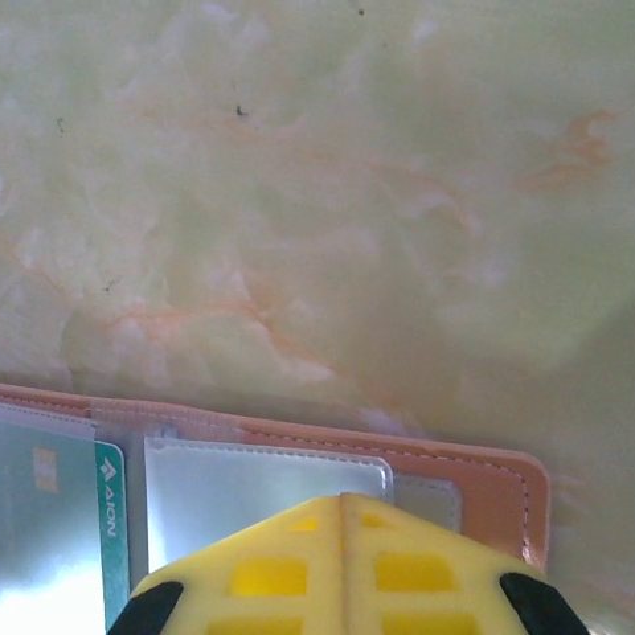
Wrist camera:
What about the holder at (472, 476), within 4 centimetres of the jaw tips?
Yes
